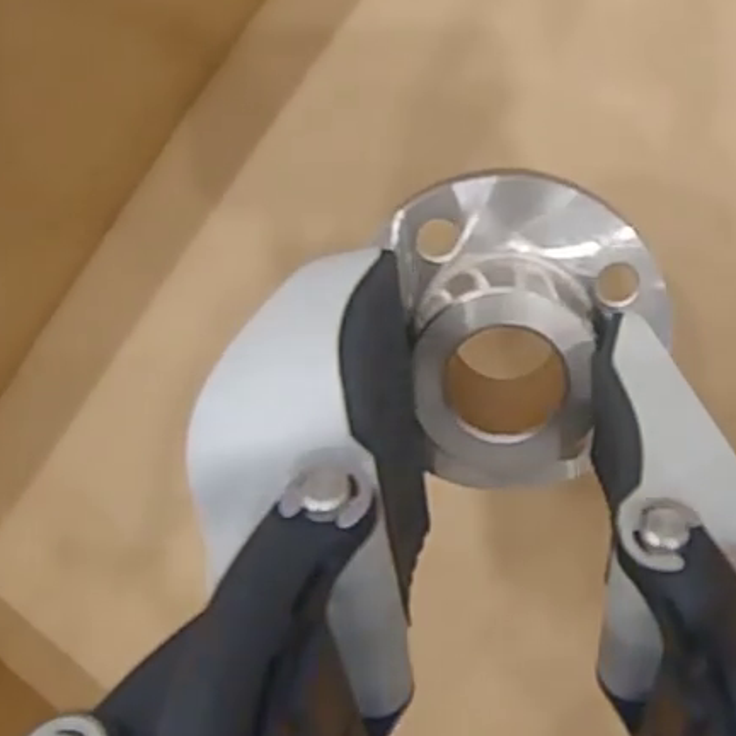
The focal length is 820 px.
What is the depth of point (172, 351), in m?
0.185
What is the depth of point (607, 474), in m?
0.111
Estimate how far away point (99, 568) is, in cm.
20.0
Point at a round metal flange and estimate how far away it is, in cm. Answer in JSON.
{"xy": [494, 249], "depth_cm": 13.6}
